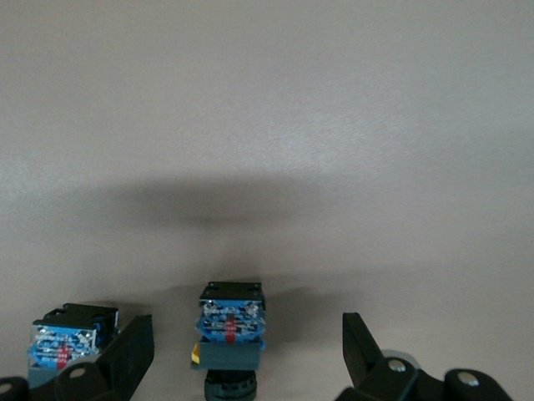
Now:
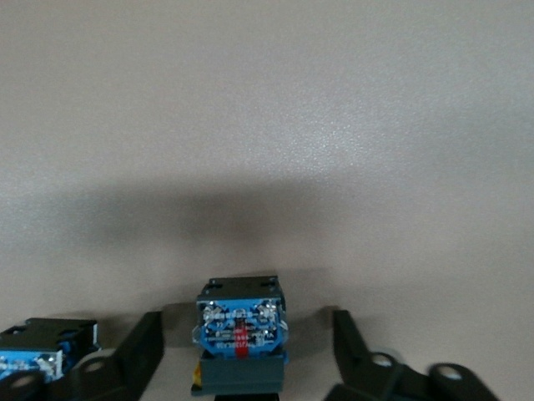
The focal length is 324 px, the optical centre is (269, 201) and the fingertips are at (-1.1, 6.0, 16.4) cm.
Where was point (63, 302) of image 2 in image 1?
[93, 292]
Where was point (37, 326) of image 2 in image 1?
[73, 309]
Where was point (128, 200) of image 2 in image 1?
[142, 199]
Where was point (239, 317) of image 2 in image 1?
[230, 313]
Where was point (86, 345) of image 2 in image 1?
[111, 327]
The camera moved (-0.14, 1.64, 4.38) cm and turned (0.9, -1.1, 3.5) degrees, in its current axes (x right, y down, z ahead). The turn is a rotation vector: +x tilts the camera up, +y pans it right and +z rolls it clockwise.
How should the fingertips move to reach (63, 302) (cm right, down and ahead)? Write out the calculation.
Same point in image 1: (93, 292)
Lens distortion: small
Corrected for the turn = (93, 292) rotated by (-0.9, 1.1, -3.5) degrees = (106, 307)
Shift in x = 106 - 63 = 43 px
Pixels from centre = 106 - 269 = -163 px
Depth = (focal length * move right - pixels from centre * move ahead) / shift = (324 * (-0.14) - (-163) * 4.38) / 43 = (-45.36 - (-713.94)) / 43 = 668.58 / 43 = 15.5 cm
Right of the camera = (x - centre x) * depth / focal length = (63 - 269) * 15.5 / 324 = -9.9 cm
Down from the camera = (y - centre y) * depth / focal length = (302 - 201) * 15.5 / 324 = 4.8 cm
From the fingertips = (right, down, depth) - fingertips = (-9.9, 4.8, 15.5) - (-1.1, 6.0, 16.4) = (-8.8, -1.2, -0.9) cm
Would closing now pinch that exact spot? no
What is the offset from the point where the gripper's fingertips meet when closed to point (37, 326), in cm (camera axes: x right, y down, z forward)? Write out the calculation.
Same point in image 1: (73, 309)
Lens distortion: small
Corrected for the turn = (73, 309) rotated by (-0.9, 1.1, -3.5) degrees = (87, 325)
Shift in x = 87 - 37 = 50 px
Pixels from centre = 87 - 269 = -182 px
Depth = (focal length * move right - pixels from centre * move ahead) / shift = (324 * (-0.14) - (-182) * 4.38) / 50 = (-45.36 - (-797.16)) / 50 = 751.8 / 50 = 15.0 cm
Right of the camera ~ -10.9 cm
Down from the camera ~ 5.8 cm
From the fingertips = (right, down, depth) - fingertips = (-10.9, 5.8, 15.0) - (-1.1, 6.0, 16.4) = (-9.8, -0.2, -1.4) cm
Would closing now pinch that exact spot? no
